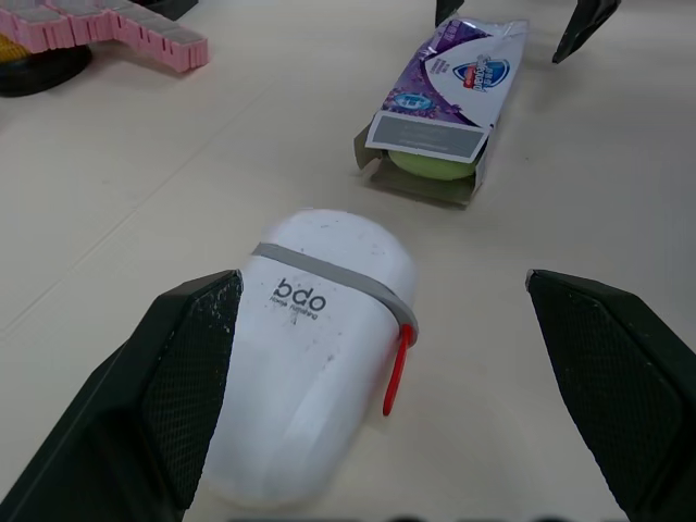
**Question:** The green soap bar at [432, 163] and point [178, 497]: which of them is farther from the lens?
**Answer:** the green soap bar at [432, 163]

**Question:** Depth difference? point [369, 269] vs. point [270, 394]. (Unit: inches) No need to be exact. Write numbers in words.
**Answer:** one inch

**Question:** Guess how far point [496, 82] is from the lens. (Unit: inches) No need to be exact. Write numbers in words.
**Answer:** nine inches

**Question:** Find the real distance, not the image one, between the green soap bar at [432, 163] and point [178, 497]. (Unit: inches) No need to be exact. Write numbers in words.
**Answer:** seven inches

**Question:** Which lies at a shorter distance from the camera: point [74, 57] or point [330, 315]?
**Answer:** point [330, 315]

